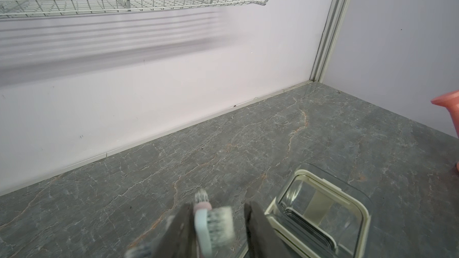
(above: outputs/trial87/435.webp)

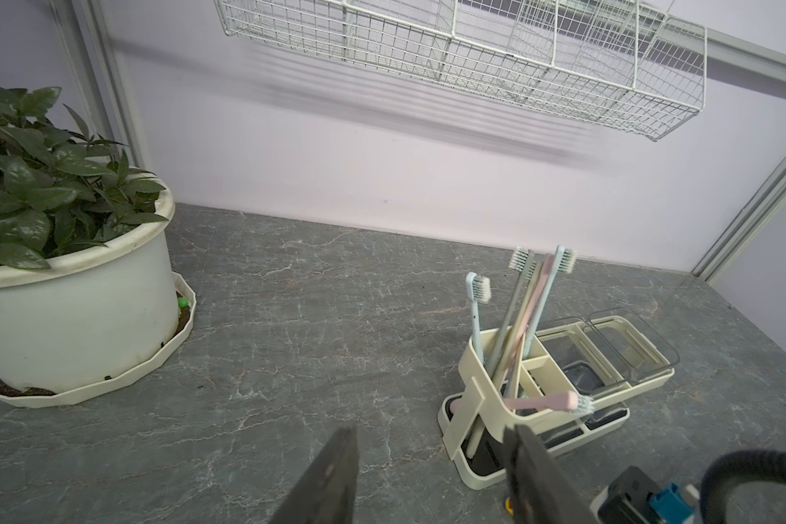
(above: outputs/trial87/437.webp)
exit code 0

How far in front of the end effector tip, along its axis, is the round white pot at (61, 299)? 131 mm
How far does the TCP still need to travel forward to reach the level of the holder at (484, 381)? 129 mm
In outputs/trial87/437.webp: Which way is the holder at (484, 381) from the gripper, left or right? right
